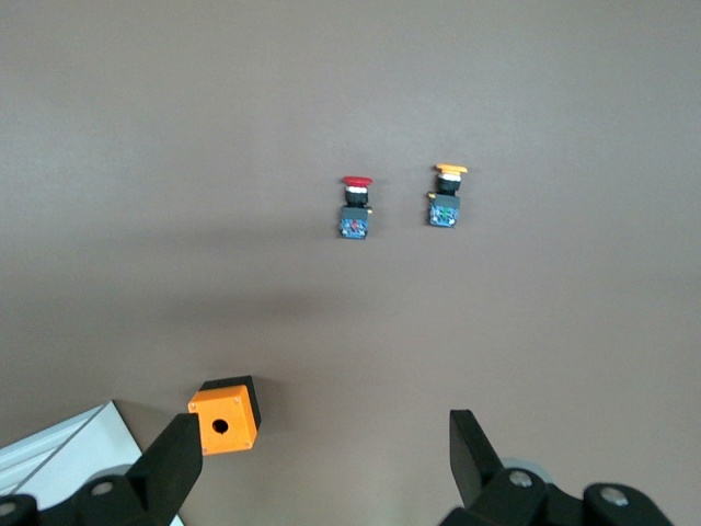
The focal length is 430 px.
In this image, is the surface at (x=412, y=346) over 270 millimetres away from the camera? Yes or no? Yes.
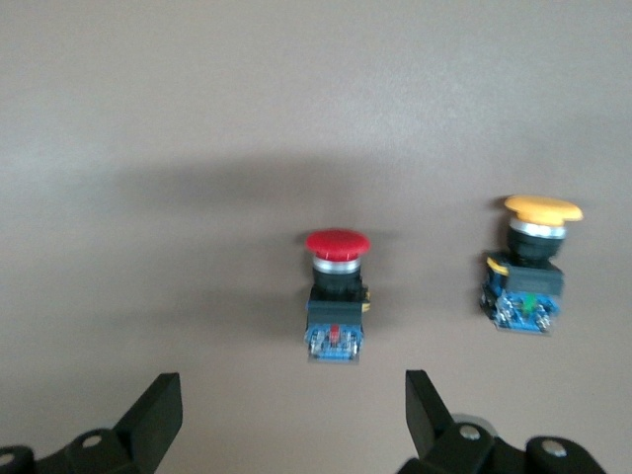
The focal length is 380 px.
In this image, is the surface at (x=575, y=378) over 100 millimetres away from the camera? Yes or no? Yes.
